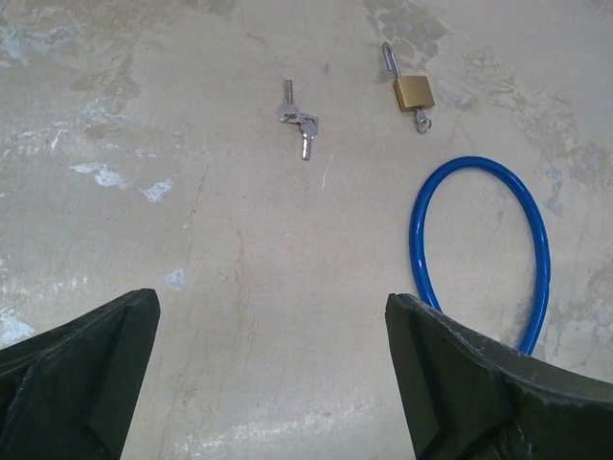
**Question:** camera to the key at pixel (x=307, y=126) distance pls
Report lengths in inches. Just the number.
**Answer:** 14.5

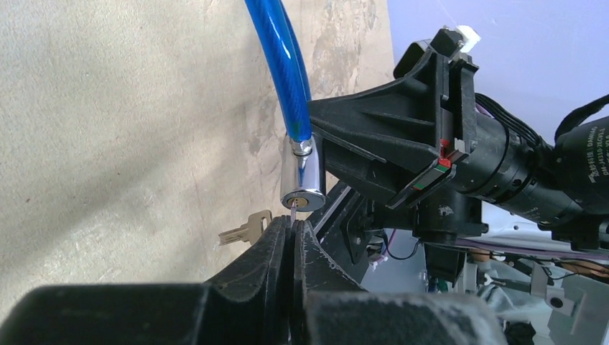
**Question:** camera to the point at (x=378, y=63) distance pls
Report lengths in inches. Just the number.
**Answer:** 20.6

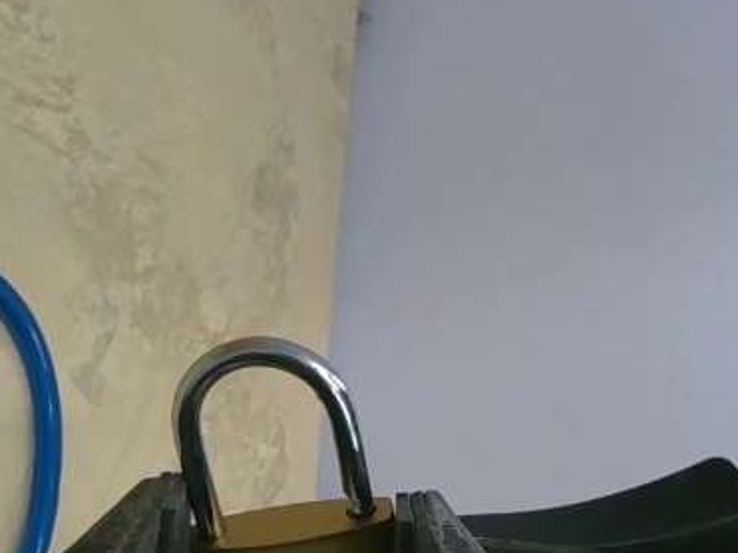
**Question:** camera to the point at (x=269, y=351) distance pls
Report lengths in inches. Just the number.
**Answer:** 5.2

